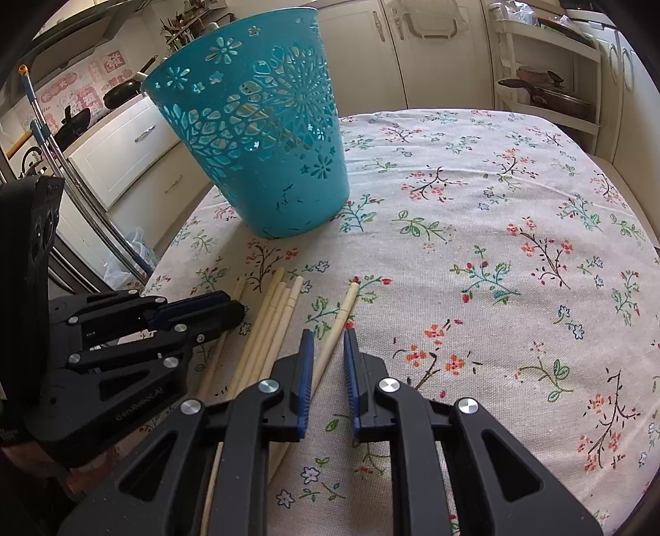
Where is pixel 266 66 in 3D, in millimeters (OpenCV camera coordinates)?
(-33, -110, 96)

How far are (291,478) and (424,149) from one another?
0.945 feet

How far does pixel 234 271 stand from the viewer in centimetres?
19.0

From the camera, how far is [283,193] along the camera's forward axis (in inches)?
6.38

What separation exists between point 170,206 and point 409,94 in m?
1.24

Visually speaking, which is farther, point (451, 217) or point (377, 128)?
point (377, 128)

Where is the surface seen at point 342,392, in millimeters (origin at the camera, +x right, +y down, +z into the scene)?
(6, 56, 113)

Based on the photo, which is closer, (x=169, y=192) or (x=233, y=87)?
(x=233, y=87)

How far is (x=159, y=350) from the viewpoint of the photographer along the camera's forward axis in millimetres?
93

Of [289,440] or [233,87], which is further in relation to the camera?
[233,87]

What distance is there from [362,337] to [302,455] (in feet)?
0.22

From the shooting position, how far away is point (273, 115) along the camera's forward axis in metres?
0.12

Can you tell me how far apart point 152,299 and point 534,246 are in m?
0.25

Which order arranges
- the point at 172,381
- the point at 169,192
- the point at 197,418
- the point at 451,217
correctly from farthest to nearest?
the point at 169,192 > the point at 451,217 > the point at 172,381 > the point at 197,418

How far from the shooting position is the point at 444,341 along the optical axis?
113mm

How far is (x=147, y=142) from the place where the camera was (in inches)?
33.22

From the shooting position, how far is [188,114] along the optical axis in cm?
10.7

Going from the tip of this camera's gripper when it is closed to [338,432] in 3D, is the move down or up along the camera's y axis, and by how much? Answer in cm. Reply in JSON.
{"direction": "down", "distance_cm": 3.5}

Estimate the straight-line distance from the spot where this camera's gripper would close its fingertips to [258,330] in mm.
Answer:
48

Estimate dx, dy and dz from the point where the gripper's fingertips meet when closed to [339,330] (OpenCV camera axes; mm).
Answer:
(4, -8, 3)

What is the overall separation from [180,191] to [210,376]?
1.34 metres

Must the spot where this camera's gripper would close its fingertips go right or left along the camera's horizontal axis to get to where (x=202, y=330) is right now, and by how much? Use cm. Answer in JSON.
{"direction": "left", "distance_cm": 7.1}

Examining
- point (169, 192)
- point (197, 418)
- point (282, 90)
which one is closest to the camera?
point (197, 418)

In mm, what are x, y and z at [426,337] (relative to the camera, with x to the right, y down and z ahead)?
(48, 31, 117)

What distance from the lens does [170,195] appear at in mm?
1076

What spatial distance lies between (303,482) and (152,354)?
90 millimetres

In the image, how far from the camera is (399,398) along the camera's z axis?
0.232 ft
